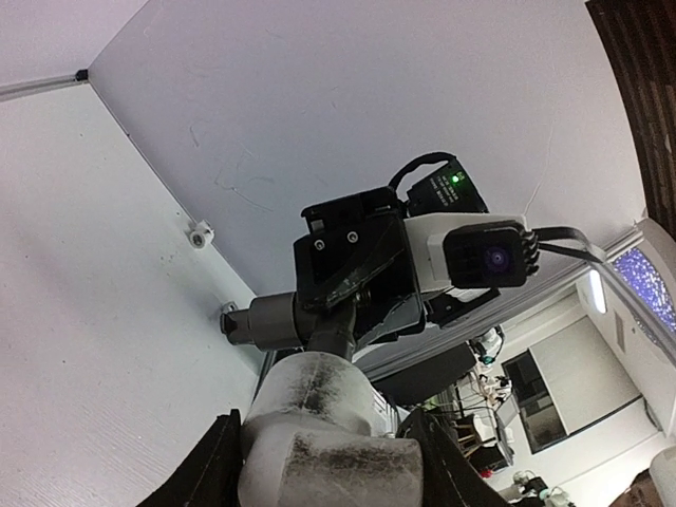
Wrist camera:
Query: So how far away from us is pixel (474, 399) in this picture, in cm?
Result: 303.6 centimeters, roughly.
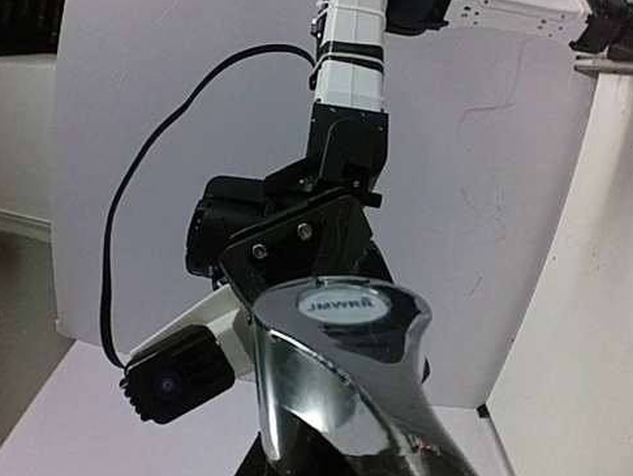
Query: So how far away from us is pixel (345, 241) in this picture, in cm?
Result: 18.1 centimeters, roughly.
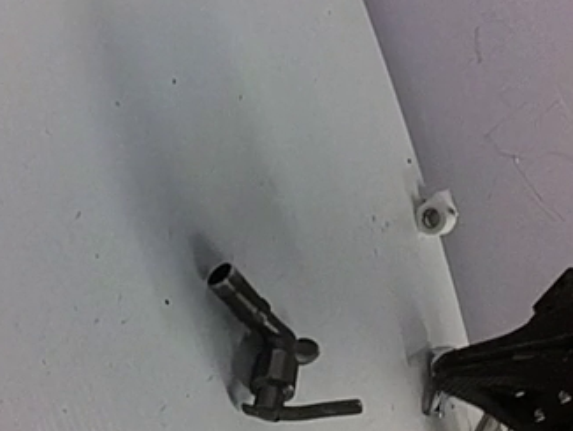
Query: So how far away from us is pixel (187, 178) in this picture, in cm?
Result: 38.5 centimeters, roughly.
